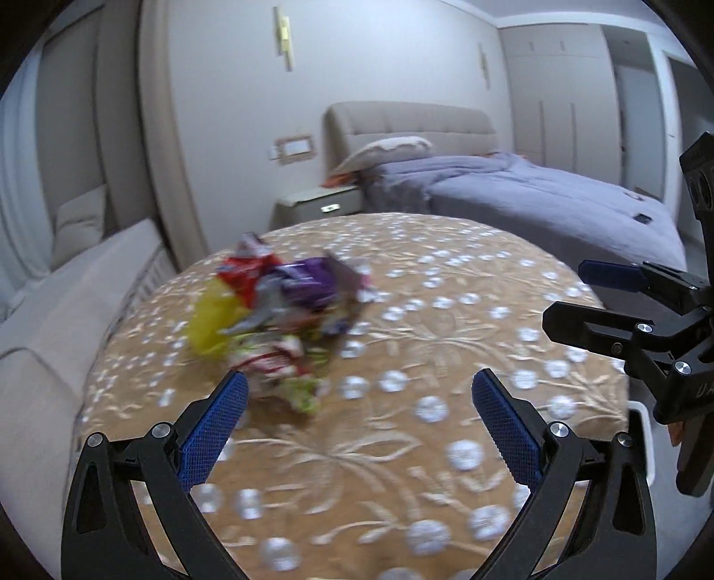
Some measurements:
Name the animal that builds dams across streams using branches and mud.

The beaver.

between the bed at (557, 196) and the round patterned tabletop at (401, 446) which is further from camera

the bed

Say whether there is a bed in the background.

Yes, there is.

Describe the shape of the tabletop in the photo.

The tabletop is round.

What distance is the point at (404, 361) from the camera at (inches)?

9.6 inches

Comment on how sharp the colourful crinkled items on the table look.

They look blurry.

